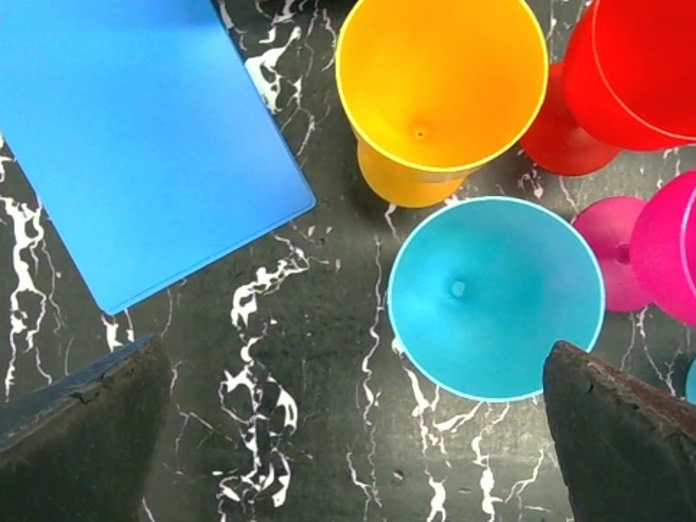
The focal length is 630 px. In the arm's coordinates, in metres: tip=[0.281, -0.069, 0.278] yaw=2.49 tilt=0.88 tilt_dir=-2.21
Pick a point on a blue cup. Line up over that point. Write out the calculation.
Blue cup: at (496, 292)
Going straight down, the gripper lands at: (366, 306)
Offset right in the picture: about 0.069 m
Offset up in the picture: about 0.011 m
Picture right, in the arm's axes = (cos(yaw), sin(yaw)) = (cos(2.49), sin(2.49)) = (-0.795, 0.606)
Picture up, in the arm's axes = (-sin(yaw), cos(yaw)) = (-0.606, -0.795)
Move = offset right * picture right + offset up * picture up = 0.069 * (-0.795, 0.606) + 0.011 * (-0.606, -0.795) = (-0.062, 0.033) m
Target = tip + move = (0.281, -0.069) + (-0.062, 0.033) = (0.219, -0.036) m
Length of the move = sqrt((-0.062)^2 + 0.033^2) = 0.070 m
Lined up to begin with (within 0.02 m)? 0.070 >= 0.02, so no
